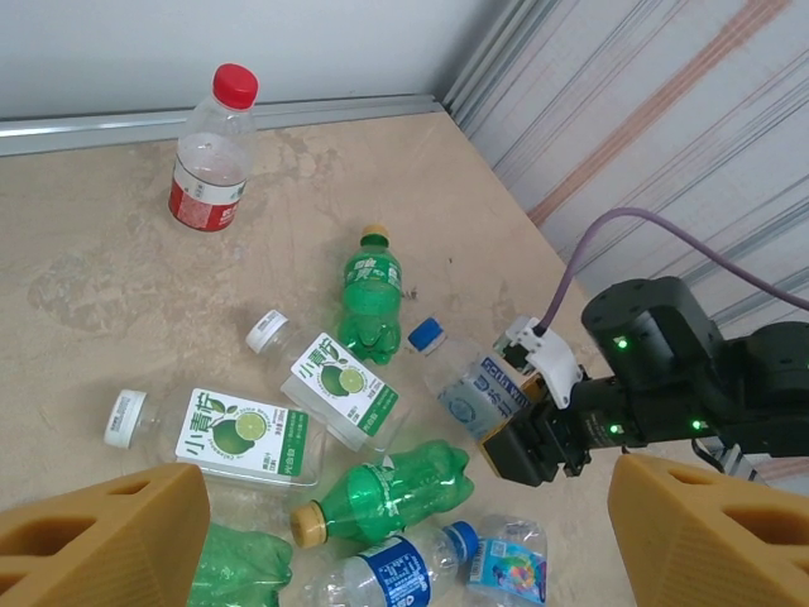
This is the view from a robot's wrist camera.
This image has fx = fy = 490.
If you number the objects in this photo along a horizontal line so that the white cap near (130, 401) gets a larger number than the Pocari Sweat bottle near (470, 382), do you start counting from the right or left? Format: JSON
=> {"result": "right"}
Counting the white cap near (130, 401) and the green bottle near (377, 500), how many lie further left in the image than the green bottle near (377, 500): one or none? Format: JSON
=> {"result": "one"}
